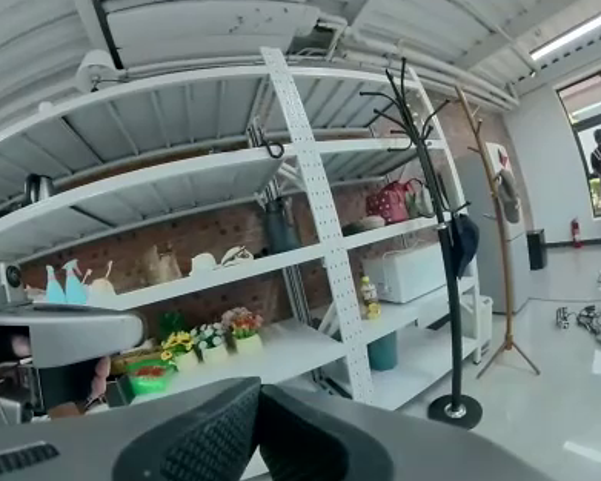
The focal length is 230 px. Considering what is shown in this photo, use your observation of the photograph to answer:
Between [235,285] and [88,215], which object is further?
[235,285]

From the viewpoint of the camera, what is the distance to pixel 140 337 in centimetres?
13.1

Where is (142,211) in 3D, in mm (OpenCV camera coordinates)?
(-817, -174, 1050)

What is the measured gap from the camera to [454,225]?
36.88 inches

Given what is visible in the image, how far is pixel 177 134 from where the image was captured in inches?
46.93

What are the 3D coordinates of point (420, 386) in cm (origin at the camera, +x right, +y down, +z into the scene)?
(66.2, 74.6, 104.1)

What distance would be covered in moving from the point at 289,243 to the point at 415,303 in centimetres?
76.0

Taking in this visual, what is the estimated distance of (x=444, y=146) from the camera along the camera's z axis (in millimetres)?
1307

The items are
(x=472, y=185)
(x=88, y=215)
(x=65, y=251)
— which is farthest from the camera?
(x=472, y=185)

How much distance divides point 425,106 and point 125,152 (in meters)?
1.837

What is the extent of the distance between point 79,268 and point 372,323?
170.3 centimetres

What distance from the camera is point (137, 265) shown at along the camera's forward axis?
1.184m

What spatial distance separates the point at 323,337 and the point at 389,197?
80.8cm

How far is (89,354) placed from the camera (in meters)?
0.102

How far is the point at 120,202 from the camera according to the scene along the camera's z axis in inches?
33.03

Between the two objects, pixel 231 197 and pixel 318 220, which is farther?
pixel 231 197

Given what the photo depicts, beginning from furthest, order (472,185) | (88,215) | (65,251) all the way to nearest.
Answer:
(472,185) → (65,251) → (88,215)

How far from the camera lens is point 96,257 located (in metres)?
1.087

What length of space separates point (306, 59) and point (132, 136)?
1.419 m

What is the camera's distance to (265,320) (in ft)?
4.718

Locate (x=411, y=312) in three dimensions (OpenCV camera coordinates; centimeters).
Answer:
(55.1, 34.1, 107.2)

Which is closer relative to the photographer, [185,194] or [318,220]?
[318,220]

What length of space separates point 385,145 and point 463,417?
4.633 feet
